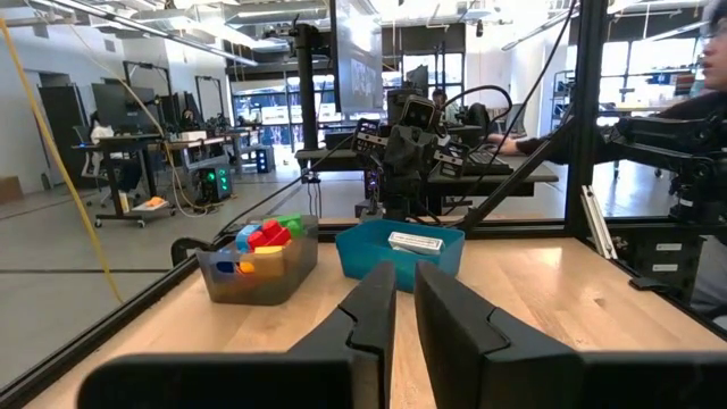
> Is the point at <406, 94> or the point at <248, 96> the nearer one? Answer in JSON.
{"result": "point at <406, 94>"}
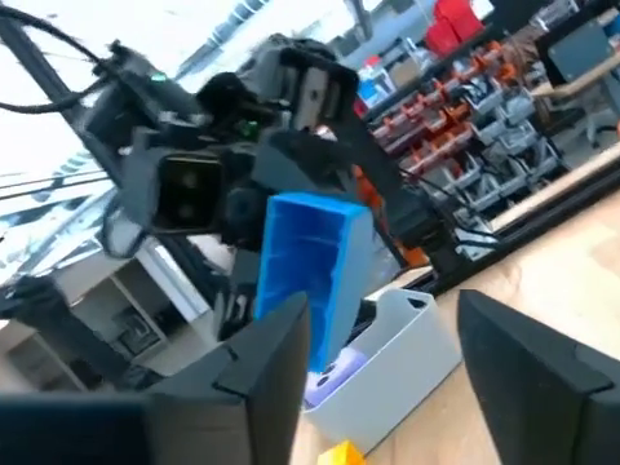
> Is the point at <150, 22> or the point at <531, 120> the nearer one? Answer in JSON.
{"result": "point at <531, 120>"}
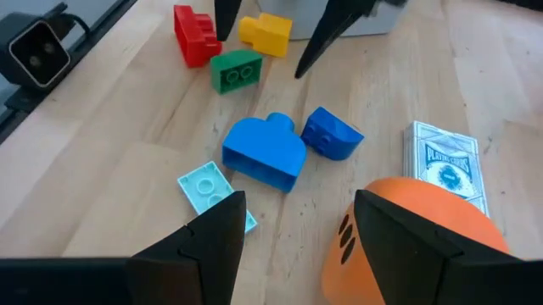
> Is the point at <349, 100> or the point at <245, 174> the nearer one? Answer in JSON.
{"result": "point at <245, 174>"}
